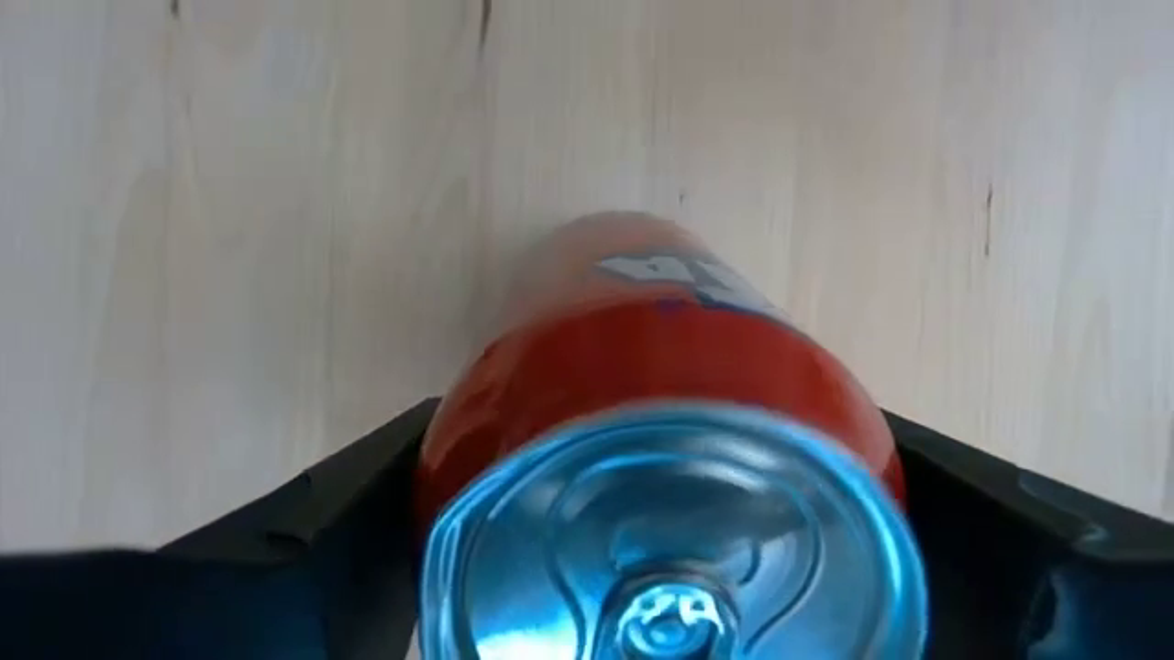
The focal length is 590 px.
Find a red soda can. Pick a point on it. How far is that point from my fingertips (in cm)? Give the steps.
Where the fingertips would meet: at (643, 432), depth ≈ 10.9 cm
Red soda can: at (663, 488), depth ≈ 6.2 cm
Ahead = object depth − fingertip depth = 6.2 − 10.9 = -4.7 cm
Right of the fingertips ≈ -0.3 cm
Down from the fingertips ≈ -0.2 cm
Total distance = √(ahead² + right² + down²) = √((-4.7)² + (-0.3)² + (-0.2)²) = 4.7 cm
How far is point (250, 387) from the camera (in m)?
0.173
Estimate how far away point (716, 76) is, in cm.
17.6
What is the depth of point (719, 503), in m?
0.062
